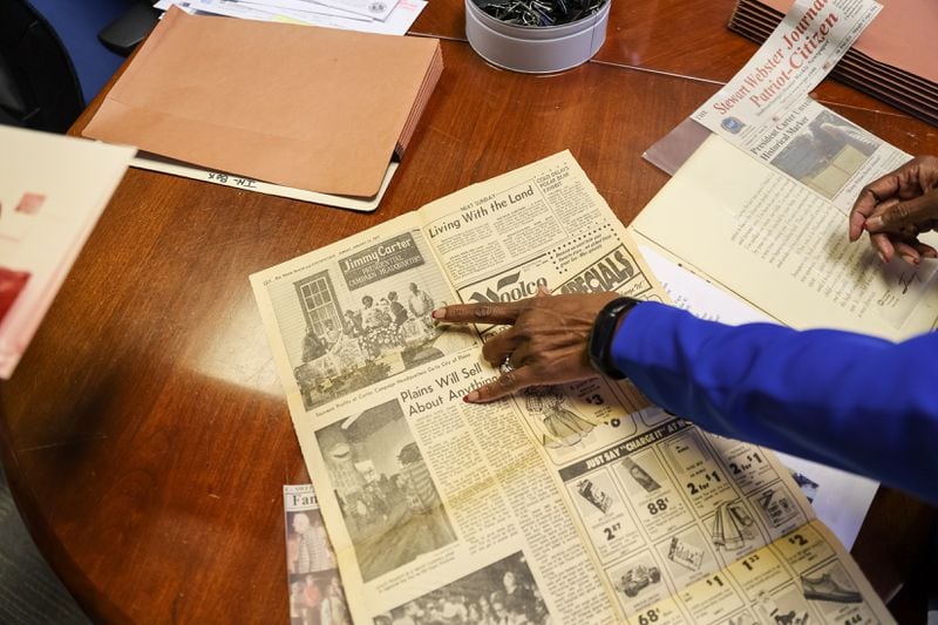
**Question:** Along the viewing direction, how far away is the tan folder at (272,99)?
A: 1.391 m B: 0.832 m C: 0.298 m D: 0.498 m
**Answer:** B: 0.832 m

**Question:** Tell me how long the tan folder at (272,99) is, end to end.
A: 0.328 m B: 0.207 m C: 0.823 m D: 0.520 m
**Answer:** A: 0.328 m

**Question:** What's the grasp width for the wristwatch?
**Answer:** 0.017 m

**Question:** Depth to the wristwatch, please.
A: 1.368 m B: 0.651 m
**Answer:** B: 0.651 m

